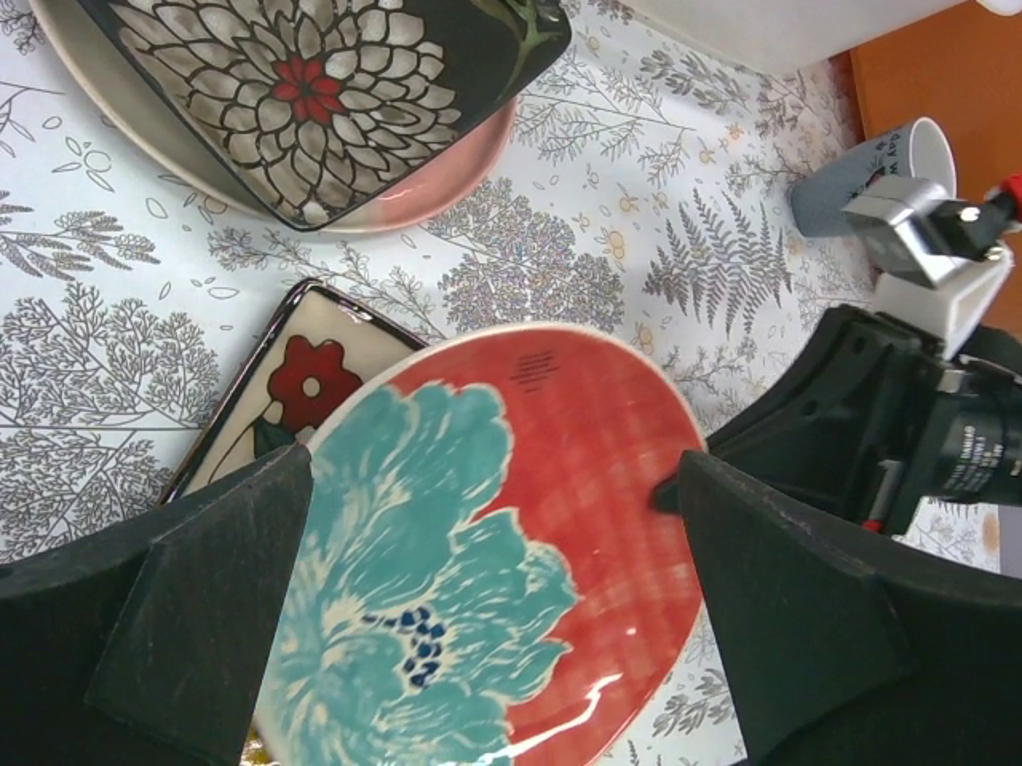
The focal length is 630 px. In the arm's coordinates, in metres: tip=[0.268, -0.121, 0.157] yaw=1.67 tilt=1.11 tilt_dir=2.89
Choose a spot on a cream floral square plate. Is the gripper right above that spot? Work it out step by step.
Cream floral square plate: pixel (321, 99)
Spot straight below the gripper: (349, 463)
Gap right in the image ≈ -0.008 m
Gap up in the image ≈ 0.149 m
Image right, in the arm's axes = (cos(yaw), sin(yaw)) = (cos(1.67), sin(1.67)) = (-0.099, 0.995)
Image up, in the arm's axes = (-sin(yaw), cos(yaw)) = (-0.995, -0.099)
Move = gap right × image right + gap up × image up = -0.008 × (-0.099, 0.995) + 0.149 × (-0.995, -0.099) = (-0.147, -0.023) m
Target = tip + move = (0.268, -0.121) + (-0.147, -0.023) = (0.121, -0.144) m
Length of the move = √((-0.147)² + (-0.023)²) = 0.149 m
Lined up (within 0.02 m)? 0.149 ≥ 0.02, so no
